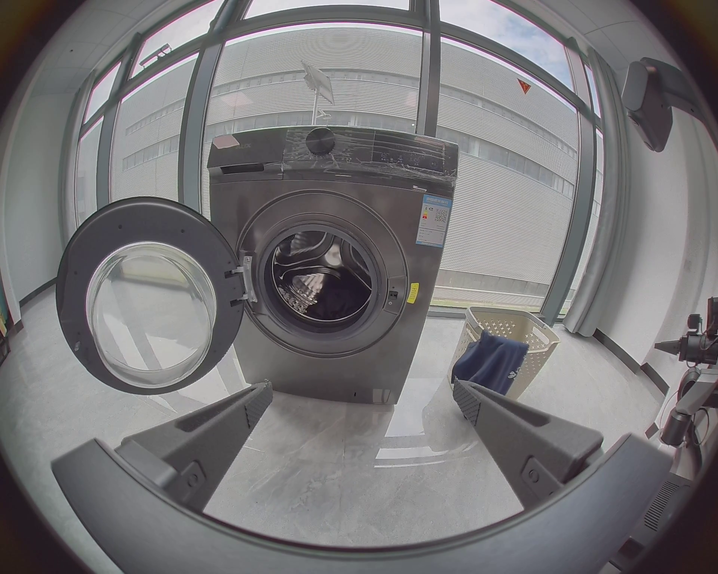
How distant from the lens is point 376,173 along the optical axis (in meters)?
0.36

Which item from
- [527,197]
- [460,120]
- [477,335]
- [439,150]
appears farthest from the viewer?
[527,197]

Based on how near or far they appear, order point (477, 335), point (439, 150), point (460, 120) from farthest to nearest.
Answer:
point (460, 120), point (477, 335), point (439, 150)

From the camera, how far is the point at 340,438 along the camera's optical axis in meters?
0.53

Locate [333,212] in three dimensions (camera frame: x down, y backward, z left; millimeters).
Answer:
(-163, -409, 57)

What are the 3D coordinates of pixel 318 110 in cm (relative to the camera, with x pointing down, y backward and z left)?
(-102.5, -87.4, 23.6)

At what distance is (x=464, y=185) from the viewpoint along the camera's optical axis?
1.04 metres

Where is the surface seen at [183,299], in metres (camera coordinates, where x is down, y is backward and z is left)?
(0.026, -0.309, 0.354)

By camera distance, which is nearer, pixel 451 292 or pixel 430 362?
pixel 430 362

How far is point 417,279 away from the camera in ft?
1.49

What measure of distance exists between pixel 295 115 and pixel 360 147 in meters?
0.99

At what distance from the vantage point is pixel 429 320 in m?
1.28

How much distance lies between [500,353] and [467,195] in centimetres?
100.7

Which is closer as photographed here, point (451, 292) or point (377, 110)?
point (377, 110)

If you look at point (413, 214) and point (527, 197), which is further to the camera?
point (527, 197)

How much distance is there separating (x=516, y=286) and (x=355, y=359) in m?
1.52

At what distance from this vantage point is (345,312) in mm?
629

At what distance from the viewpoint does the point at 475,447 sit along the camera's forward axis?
48.6cm

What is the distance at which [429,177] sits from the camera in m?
0.35

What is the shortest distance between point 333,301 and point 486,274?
1.22 m

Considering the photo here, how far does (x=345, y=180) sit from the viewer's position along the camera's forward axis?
37.2cm

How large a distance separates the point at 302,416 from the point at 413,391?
449mm

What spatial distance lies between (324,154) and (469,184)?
1.10m
